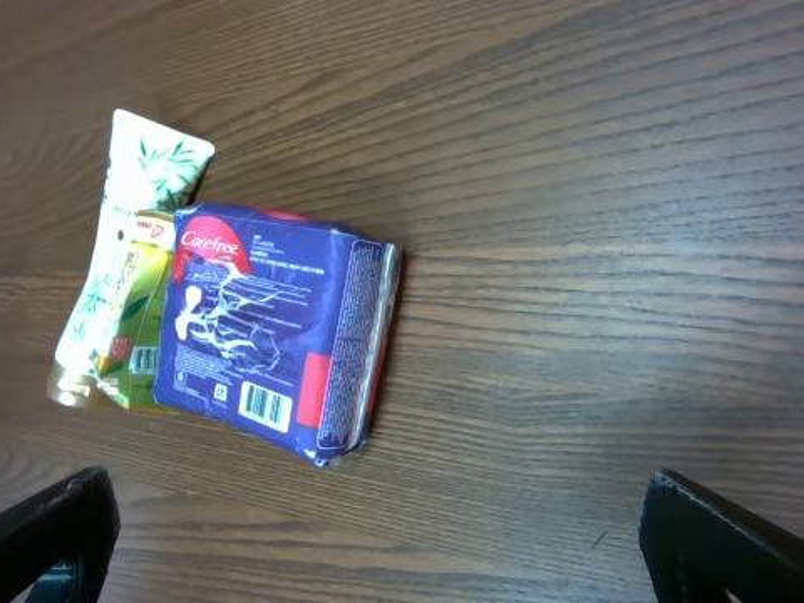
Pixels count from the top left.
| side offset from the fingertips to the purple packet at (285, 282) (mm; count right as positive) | -48 |
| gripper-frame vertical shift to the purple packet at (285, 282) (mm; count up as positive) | -38 |
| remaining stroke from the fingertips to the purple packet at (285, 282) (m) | 0.187 |
